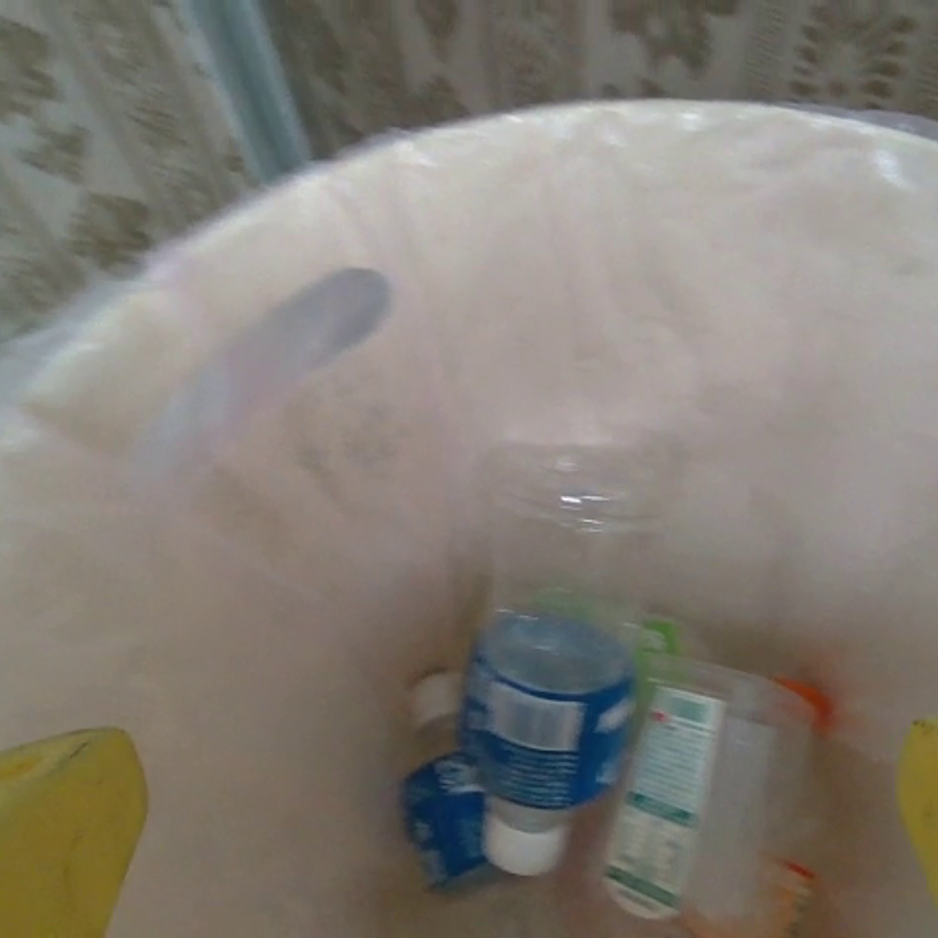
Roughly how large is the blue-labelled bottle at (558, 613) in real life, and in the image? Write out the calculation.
Real size ≈ 16.7 cm
Edges: (529, 873), (577, 448)
Size in the image = √((577 - 529)² + (873 - 448)²) = 428 px
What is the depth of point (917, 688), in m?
0.26
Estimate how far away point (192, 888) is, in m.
0.21
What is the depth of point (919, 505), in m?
0.23
